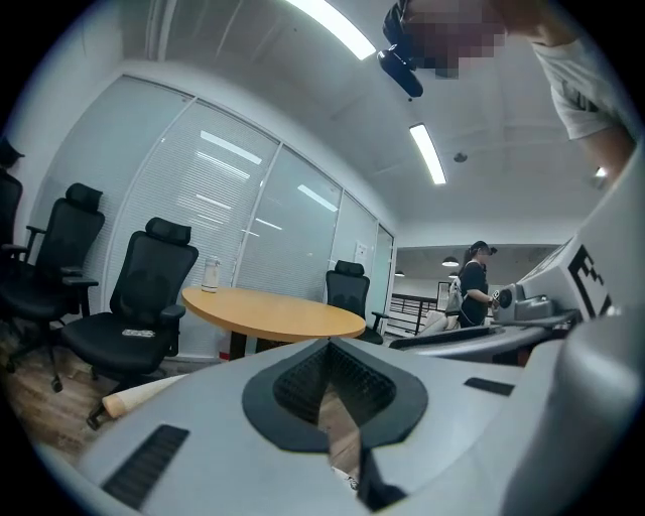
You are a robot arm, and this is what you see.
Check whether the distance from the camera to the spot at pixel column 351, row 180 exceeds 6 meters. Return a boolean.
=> False
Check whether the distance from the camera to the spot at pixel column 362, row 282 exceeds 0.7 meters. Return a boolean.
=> True
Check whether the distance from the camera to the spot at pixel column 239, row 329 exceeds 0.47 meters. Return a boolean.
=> False
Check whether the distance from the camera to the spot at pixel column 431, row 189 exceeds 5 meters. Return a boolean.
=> False
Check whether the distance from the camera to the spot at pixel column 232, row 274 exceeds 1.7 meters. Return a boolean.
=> False
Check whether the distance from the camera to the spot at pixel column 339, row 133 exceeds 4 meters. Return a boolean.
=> False
